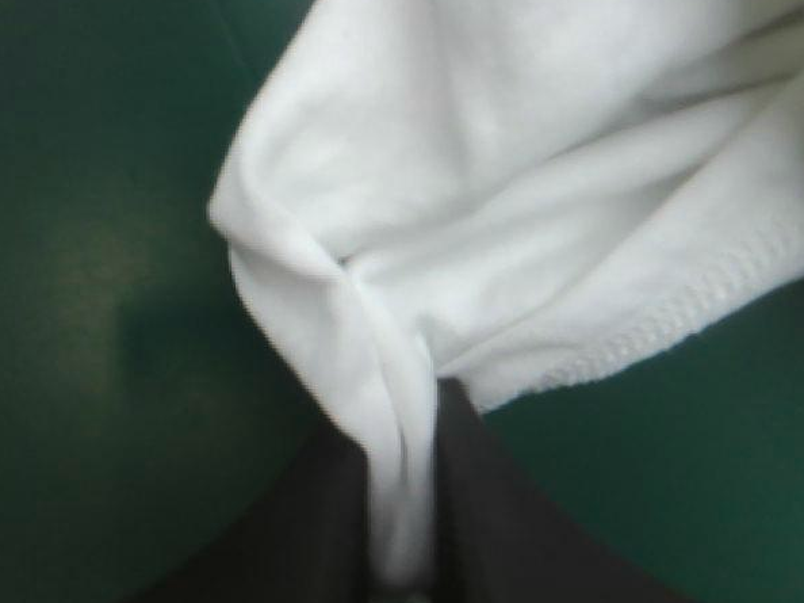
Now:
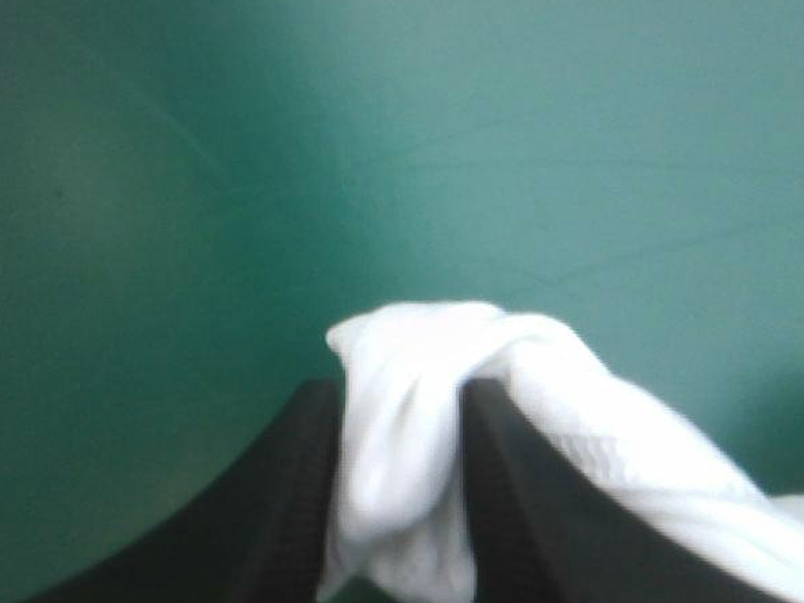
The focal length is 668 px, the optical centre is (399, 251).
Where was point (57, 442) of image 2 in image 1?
out of view
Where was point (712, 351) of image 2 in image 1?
out of view
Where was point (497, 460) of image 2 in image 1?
on the gripper
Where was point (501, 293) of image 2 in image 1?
out of view
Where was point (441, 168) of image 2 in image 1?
out of view
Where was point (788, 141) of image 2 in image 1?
out of view
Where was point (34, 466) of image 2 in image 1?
out of view
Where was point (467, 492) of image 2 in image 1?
on the gripper
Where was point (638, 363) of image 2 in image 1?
out of view
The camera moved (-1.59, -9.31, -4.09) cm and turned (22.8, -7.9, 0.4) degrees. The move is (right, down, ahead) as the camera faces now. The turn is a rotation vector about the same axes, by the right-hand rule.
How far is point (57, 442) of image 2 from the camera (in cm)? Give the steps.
Same point in image 1: out of view, so can't triangulate
Depth ≈ 17.2 cm
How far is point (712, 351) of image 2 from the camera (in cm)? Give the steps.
Same point in image 1: out of view, so can't triangulate
Depth ≈ 15.3 cm
